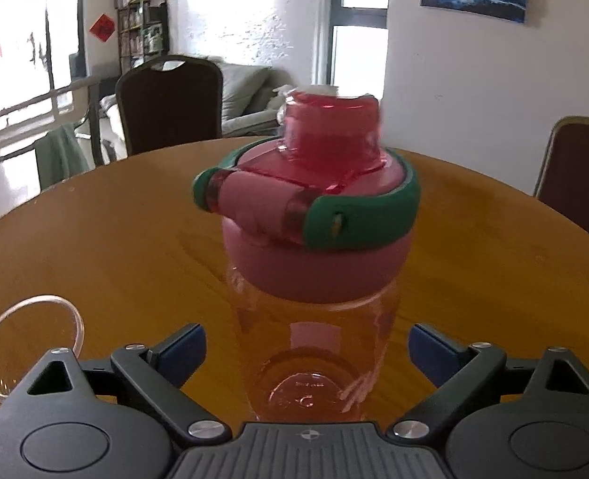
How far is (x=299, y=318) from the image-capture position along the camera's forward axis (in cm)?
12.0

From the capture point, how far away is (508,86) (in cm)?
99.3

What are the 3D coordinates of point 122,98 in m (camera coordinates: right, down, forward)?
(-0.588, -0.473, 1.018)

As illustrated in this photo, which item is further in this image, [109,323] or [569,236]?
[569,236]

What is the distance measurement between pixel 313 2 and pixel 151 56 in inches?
89.84

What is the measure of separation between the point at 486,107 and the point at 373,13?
2.411ft

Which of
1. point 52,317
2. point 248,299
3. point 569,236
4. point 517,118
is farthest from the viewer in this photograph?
point 517,118

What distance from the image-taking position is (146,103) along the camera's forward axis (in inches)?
41.60

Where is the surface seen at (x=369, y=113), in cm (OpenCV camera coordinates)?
(2.4, -4.1, 10.6)

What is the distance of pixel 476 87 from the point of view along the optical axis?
3.596 ft

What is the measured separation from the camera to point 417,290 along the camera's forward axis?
0.307m

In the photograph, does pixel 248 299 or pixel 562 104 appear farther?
pixel 562 104

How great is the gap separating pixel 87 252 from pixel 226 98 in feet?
6.294

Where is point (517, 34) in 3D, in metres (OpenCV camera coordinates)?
(0.763, -0.715, 0.873)

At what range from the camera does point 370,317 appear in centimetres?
12.0

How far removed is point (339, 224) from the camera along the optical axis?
0.312 ft

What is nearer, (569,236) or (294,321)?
(294,321)

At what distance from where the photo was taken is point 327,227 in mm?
94

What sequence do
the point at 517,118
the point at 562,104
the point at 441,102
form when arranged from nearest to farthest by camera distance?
the point at 562,104
the point at 517,118
the point at 441,102

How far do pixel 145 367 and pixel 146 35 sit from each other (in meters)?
3.911

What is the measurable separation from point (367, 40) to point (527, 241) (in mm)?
1472

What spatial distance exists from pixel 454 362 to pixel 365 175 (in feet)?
0.221

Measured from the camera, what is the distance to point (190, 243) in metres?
0.367
